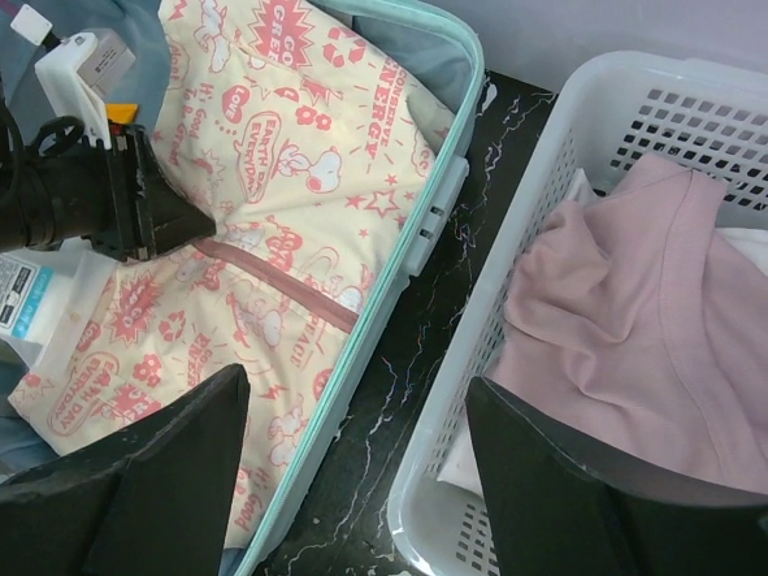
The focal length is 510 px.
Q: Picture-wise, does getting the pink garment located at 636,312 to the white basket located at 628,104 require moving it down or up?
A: up
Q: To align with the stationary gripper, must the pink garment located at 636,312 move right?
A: nope
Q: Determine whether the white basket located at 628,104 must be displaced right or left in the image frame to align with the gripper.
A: left
